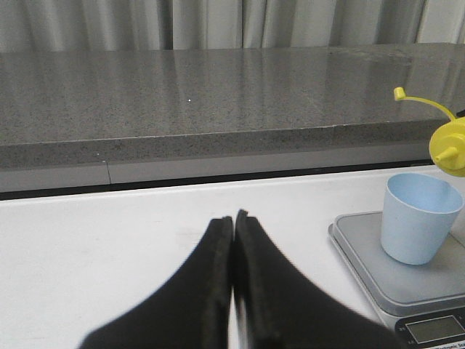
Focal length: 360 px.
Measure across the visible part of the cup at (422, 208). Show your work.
True size ≈ 10.0 cm
Endpoints: (413, 264), (428, 175)
Size in pixels = √((428 - 413)² + (264 - 175)²) = 90 px
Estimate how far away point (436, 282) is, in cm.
37.8
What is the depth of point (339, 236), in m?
0.45
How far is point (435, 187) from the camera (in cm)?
39.9
